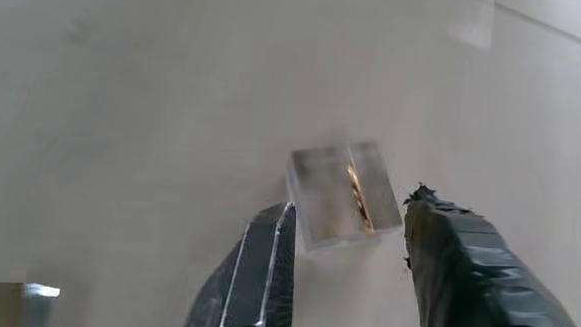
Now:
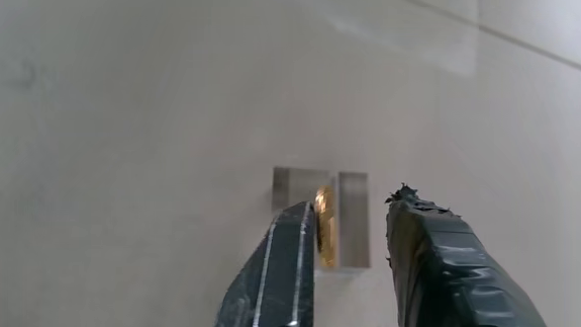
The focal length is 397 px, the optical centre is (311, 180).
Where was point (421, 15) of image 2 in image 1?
out of view
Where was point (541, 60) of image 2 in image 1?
[551, 37]
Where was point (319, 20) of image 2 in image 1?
out of view
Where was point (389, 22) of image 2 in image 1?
out of view
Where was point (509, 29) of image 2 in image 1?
[522, 9]
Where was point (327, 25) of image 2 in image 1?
[354, 0]
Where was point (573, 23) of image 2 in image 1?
out of view
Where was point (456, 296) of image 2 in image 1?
on the gripper
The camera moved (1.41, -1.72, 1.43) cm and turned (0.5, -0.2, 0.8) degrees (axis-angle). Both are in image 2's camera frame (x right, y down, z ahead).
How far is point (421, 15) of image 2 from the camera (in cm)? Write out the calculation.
Match in image 1: out of view, so can't triangulate
Estimated depth ≈ 20.6 cm
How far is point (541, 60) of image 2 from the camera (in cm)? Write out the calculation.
Match in image 1: (551, 37)
Lens distortion: small
Corrected for the turn = (551, 37) rotated by (-0.5, 0.2, -0.8) degrees = (550, 37)
Parallax in y = 37 - 60 = -23 px
Pixels from centre = 37 - 180 = -143 px
Depth = (focal length · move down - pixels from centre · move ahead) / parallax = (397 · (-1.72) - (-143) · 1.43) / (-23) = (-682.84 - (-204.49)) / (-23) = -478.35 / (-23) = 20.8 cm
